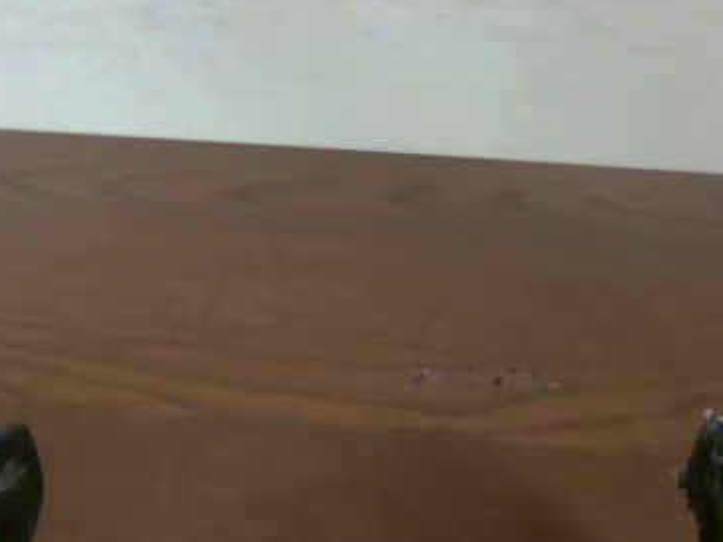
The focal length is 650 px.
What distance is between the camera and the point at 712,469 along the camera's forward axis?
0.092 m

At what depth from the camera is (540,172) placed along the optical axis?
1.935 ft

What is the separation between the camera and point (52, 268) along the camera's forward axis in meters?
0.429

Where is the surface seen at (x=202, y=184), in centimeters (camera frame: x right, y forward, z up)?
(-13.4, 53.9, 7.3)

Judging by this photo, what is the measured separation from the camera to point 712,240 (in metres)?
0.497

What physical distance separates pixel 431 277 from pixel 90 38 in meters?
0.386

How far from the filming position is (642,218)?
0.524 meters

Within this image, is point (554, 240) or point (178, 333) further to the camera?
point (554, 240)

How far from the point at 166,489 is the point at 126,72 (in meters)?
0.429

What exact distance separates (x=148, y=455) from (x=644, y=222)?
0.409 metres

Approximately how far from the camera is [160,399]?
1.097 feet

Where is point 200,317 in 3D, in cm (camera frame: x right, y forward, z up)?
(-9.8, 39.3, -2.8)

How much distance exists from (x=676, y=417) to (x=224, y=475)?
0.760 feet

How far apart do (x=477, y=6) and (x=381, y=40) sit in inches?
3.35

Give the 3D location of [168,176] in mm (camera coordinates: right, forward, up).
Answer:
(-166, 551, 82)

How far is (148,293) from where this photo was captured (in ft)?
1.346

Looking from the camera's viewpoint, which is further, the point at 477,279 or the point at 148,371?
the point at 477,279

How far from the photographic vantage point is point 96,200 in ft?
1.679

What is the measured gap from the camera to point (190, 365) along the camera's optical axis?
0.357m

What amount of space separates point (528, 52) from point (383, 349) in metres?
0.325

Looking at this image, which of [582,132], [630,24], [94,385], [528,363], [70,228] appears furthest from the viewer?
[582,132]

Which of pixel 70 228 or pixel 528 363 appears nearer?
pixel 528 363

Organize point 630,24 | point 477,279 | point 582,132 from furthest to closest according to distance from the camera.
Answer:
point 582,132 > point 630,24 > point 477,279
